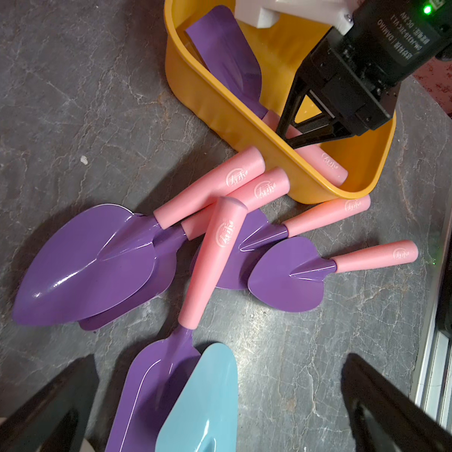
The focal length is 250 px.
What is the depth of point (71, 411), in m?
0.081
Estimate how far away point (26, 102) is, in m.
0.210
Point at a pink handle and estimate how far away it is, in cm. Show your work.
Location: (243, 167)
Edges: (157, 220), (262, 156)
Span in the image = √((262 − 157)² + (220 − 156)²) = 123 px
Real span ≈ 10.2 cm
Distance = focal length × real span ÷ span in the image = 250 × 10.2 ÷ 123 = 20.7 cm
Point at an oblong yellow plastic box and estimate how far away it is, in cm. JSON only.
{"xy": [281, 44], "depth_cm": 30.5}
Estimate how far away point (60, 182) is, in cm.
20.8
